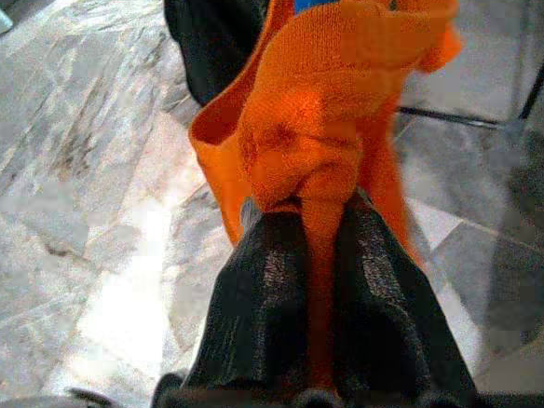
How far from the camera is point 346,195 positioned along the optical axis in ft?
0.243

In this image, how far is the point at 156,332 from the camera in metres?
0.841

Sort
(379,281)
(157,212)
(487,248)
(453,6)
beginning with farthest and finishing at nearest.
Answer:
(157,212) → (487,248) → (453,6) → (379,281)

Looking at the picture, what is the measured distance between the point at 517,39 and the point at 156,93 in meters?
1.063

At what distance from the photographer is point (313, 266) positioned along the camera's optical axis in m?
0.070

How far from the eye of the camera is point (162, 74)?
1.262 metres

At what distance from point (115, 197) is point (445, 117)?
89.9 cm

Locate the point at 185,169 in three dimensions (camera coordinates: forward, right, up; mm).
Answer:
(1044, -235, 97)

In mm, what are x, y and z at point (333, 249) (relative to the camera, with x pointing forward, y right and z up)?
(71, 12, -8)

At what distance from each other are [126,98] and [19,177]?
15.87 inches

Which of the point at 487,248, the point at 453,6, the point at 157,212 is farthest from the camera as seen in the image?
the point at 157,212

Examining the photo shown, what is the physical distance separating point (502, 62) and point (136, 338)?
112.6cm

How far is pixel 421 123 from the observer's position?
945mm

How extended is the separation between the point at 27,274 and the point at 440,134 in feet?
3.624

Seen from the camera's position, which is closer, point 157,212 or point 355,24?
point 355,24

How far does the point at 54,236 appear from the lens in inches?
40.47

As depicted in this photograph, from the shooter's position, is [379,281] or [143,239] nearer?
[379,281]

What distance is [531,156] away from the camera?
33.36 inches

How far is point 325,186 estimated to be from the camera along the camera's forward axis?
73mm

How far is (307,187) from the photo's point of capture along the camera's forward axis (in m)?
0.073

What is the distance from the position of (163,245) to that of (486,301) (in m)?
0.723

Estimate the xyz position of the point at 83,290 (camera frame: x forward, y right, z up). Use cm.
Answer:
(93.1, -45.5, -20.8)

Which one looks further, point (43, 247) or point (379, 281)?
point (43, 247)
